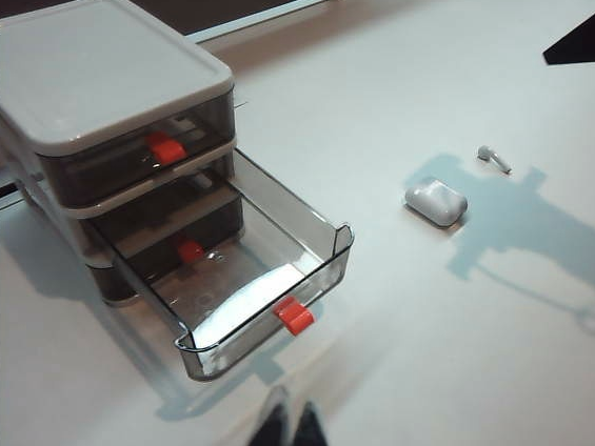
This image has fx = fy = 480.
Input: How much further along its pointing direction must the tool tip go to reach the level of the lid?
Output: 25.9 centimetres
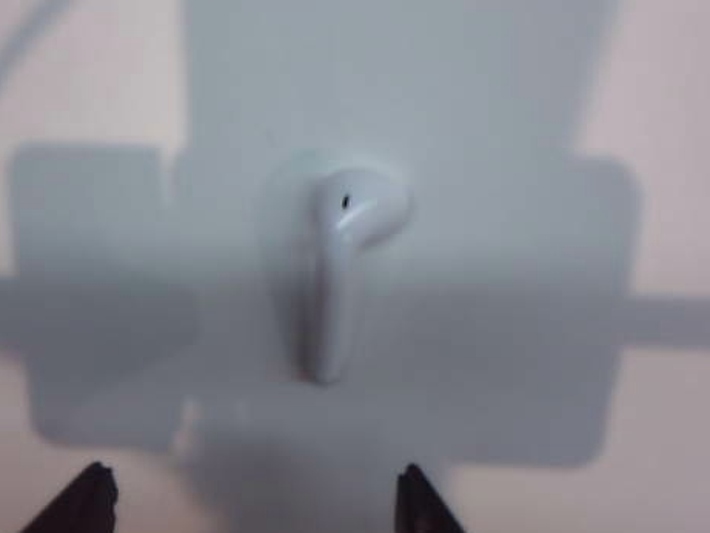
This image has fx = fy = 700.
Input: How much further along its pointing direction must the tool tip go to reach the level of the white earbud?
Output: 5.2 centimetres
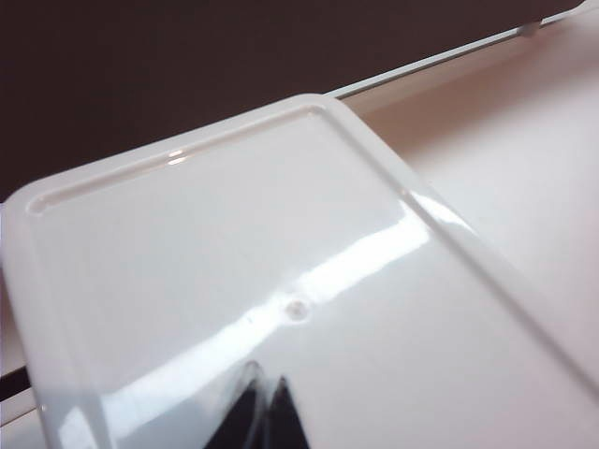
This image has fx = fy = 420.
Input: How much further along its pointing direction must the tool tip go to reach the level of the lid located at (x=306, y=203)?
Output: 6.0 centimetres
